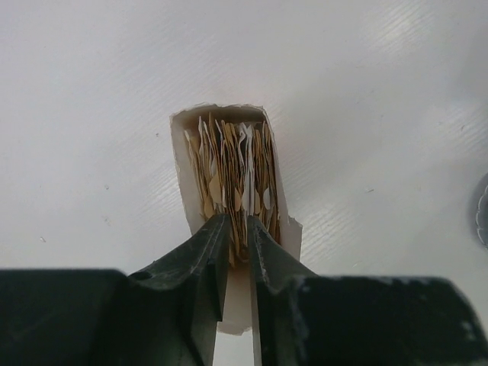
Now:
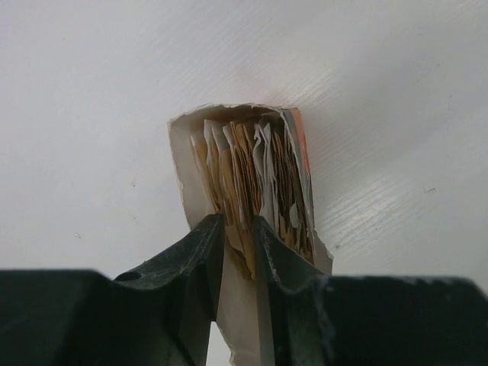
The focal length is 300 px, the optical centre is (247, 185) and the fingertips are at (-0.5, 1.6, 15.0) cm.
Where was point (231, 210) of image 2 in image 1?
[217, 195]
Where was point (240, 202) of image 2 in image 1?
[224, 187]
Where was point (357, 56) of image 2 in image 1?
[311, 80]
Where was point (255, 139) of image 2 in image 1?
[240, 135]
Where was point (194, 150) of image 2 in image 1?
[188, 142]
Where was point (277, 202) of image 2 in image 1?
[254, 188]
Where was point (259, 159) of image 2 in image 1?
[242, 152]
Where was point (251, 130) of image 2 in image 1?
[236, 127]
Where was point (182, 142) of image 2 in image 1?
[179, 135]
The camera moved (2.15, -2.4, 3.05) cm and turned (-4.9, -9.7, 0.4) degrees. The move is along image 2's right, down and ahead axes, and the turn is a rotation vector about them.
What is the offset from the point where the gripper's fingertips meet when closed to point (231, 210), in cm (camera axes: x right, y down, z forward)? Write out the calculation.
Same point in image 1: (217, 195)
Lens distortion: small
Without the rotation = (217, 195) rotated by (4.9, 9.7, -0.4) degrees = (268, 169)
Parallax in y = 169 - 210 = -41 px
Pixels from centre = 169 - 185 = -16 px
Depth = (focal length * move down - pixels from centre * move ahead) / parallax = (300 * (-2.4) - (-16) * 3.05) / (-41) = (-720 - (-48.8)) / (-41) = -671.2 / (-41) = 16.4 cm
Right of the camera = (x - centre x) * depth / focal length = (231 - 247) * 16.4 / 300 = -0.9 cm
Down from the camera = (y - centre y) * depth / focal length = (210 - 185) * 16.4 / 300 = 1.4 cm
From the fingertips = (right, down, depth) - fingertips = (-0.9, 1.4, 16.4) - (-0.5, 1.6, 15.0) = (-0.4, -0.2, 1.4) cm
Between the fingers? maybe
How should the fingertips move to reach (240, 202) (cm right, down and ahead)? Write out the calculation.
Same point in image 1: (224, 187)
Lens distortion: small
Without the rotation = (224, 187) rotated by (4.9, 9.7, -0.4) degrees = (275, 161)
Parallax in y = 161 - 202 = -41 px
Pixels from centre = 161 - 185 = -24 px
Depth = (focal length * move down - pixels from centre * move ahead) / parallax = (300 * (-2.4) - (-24) * 3.05) / (-41) = (-720 - (-73.2)) / (-41) = -646.8 / (-41) = 15.8 cm
Right of the camera = (x - centre x) * depth / focal length = (240 - 247) * 15.8 / 300 = -0.4 cm
Down from the camera = (y - centre y) * depth / focal length = (202 - 185) * 15.8 / 300 = 0.9 cm
From the fingertips = (right, down, depth) - fingertips = (-0.4, 0.9, 15.8) - (-0.5, 1.6, 15.0) = (0.1, -0.7, 0.8) cm
Between the fingers? maybe
